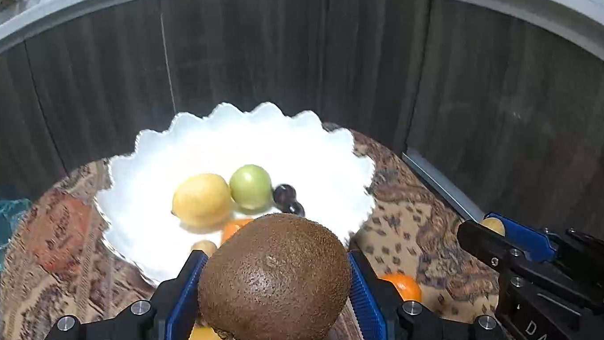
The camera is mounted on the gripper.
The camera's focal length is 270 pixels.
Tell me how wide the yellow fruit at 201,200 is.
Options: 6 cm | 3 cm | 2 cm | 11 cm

6 cm

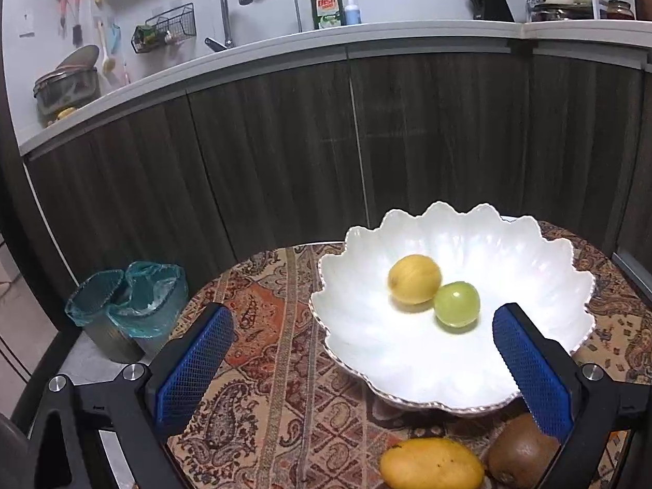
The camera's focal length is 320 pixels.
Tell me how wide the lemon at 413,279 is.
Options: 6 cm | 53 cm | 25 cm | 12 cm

6 cm

